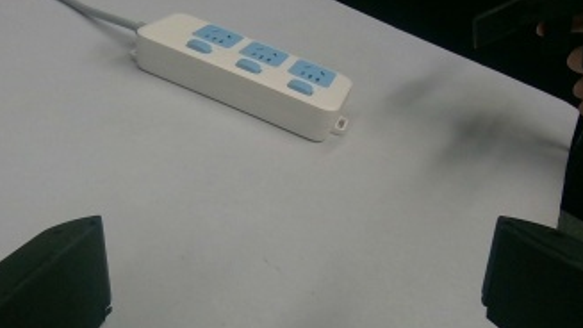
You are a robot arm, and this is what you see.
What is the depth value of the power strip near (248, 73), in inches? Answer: roughly 11.1 in
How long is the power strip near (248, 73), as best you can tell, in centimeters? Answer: roughly 16.6 cm
